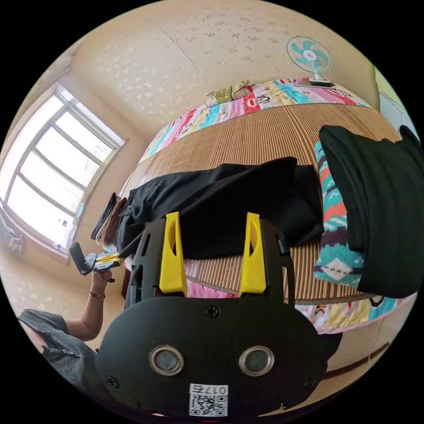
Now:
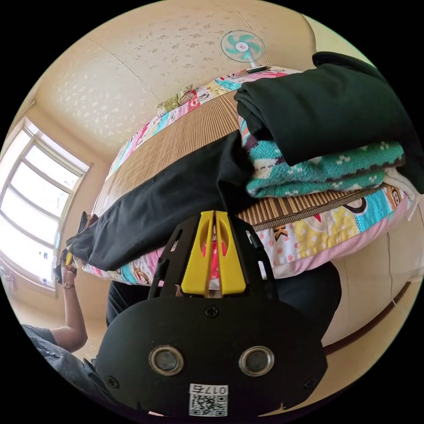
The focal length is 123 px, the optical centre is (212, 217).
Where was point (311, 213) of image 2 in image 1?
[347, 299]
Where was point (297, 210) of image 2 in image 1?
[340, 295]
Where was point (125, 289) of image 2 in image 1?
hidden
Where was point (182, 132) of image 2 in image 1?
[241, 140]
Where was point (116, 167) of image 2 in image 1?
[154, 150]
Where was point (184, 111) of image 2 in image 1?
[239, 110]
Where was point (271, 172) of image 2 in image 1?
[343, 277]
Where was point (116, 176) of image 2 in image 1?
[154, 161]
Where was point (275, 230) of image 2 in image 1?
[318, 306]
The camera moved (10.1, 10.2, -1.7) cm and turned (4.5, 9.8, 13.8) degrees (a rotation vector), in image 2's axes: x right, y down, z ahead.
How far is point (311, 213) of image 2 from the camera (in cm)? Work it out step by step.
Same point in image 1: (347, 299)
Lens distortion: too large to triangulate
Depth: about 14.9 cm
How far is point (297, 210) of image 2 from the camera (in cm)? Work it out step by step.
Same point in image 1: (340, 295)
Lens distortion: too large to triangulate
Depth: about 16.1 cm
